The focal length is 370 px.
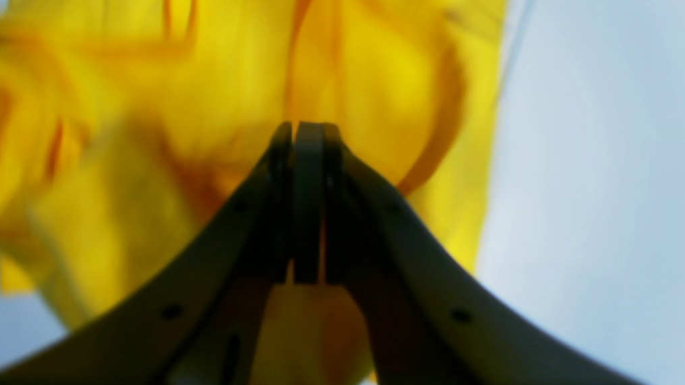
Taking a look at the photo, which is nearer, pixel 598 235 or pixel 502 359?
pixel 502 359

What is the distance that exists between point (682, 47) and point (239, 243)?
0.758 ft

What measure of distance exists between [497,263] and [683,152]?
0.10 meters

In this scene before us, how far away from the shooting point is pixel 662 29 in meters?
0.18

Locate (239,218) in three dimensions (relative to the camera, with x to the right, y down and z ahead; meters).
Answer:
(-0.022, 0.006, 0.078)

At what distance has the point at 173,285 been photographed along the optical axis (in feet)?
0.20

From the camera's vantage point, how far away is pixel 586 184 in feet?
0.64

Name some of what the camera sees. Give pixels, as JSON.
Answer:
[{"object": "T-shirt", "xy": [166, 74]}]

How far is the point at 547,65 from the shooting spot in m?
0.18

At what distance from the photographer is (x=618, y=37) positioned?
0.18 m

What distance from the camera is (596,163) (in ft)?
0.63

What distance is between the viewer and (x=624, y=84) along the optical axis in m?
0.19

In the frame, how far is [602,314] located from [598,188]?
70 mm

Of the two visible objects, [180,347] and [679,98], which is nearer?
[180,347]

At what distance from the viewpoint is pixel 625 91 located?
0.19m

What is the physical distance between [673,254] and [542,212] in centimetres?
7.2

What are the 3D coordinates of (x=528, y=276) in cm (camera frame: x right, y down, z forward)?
(9.8, 4.5, 20.5)
